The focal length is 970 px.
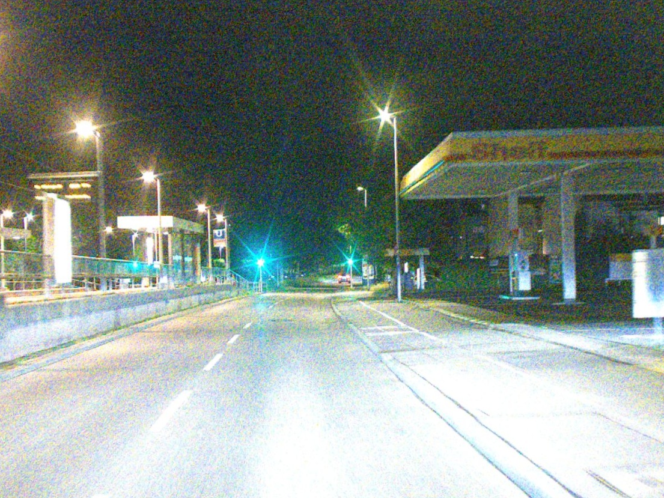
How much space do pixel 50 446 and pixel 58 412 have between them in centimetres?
250

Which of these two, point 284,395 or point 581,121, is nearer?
point 284,395

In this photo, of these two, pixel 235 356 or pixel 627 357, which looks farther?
pixel 235 356

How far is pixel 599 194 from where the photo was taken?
50.2 m

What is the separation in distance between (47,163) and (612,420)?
73.1 metres

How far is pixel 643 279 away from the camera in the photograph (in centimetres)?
1513

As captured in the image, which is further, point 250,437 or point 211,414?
point 211,414

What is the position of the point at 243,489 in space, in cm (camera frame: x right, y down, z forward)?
(-63, 164, 692)

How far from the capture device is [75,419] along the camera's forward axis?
10280 mm

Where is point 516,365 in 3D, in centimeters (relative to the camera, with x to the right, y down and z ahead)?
(261, 158, 1383)

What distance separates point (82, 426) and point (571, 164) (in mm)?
25183

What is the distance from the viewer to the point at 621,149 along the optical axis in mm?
32330

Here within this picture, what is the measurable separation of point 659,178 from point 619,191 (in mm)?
8632

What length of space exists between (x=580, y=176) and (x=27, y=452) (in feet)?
104

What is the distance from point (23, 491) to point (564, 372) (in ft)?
25.6

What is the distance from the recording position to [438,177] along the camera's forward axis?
120 feet

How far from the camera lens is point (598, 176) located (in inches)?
1526

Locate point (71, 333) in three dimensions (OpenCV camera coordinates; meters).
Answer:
(-5.65, 1.74, 20.90)

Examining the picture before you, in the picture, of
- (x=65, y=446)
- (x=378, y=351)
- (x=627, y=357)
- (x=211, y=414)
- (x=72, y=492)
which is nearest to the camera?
(x=72, y=492)

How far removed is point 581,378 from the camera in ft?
39.5

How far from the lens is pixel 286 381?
1383 centimetres

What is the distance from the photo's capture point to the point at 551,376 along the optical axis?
40.5 feet

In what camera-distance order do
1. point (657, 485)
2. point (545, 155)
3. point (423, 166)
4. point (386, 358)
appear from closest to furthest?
point (657, 485) → point (386, 358) → point (545, 155) → point (423, 166)
